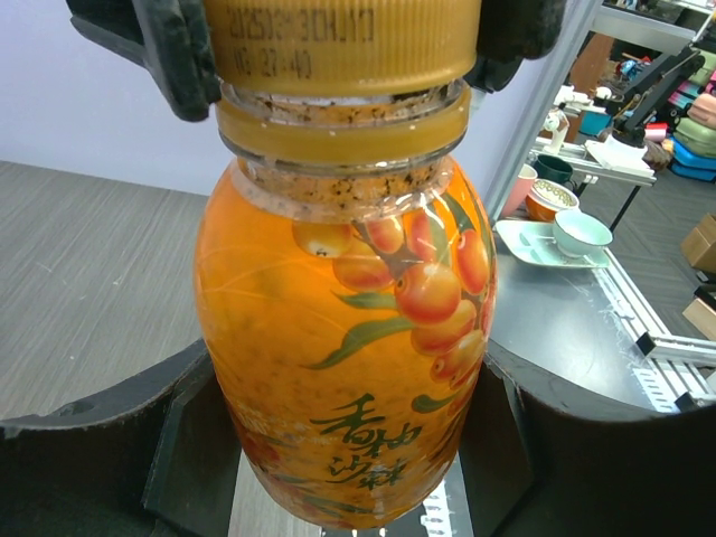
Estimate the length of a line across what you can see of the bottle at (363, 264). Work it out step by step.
True size ≈ 5.7 cm
Endpoints: (195, 264), (493, 264)
Apparent size = 493 - 195 = 298 px
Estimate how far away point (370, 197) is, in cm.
6.9
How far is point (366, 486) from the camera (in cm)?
10.0
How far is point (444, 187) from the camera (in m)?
0.077
